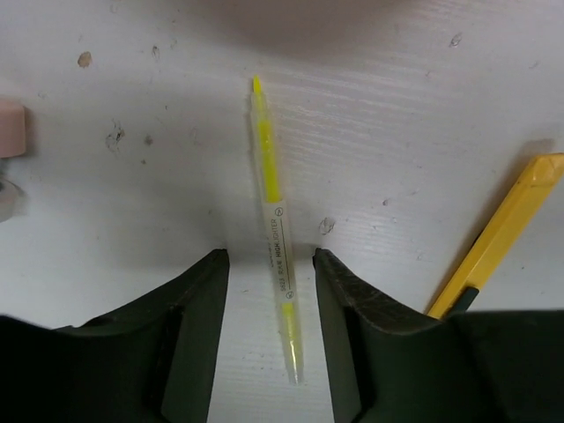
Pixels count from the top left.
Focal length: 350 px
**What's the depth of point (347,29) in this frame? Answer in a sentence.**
That's 11.7 centimetres.

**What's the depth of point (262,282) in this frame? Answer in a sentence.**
That's 15.7 centimetres.

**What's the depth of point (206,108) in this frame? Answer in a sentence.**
That's 12.5 centimetres.

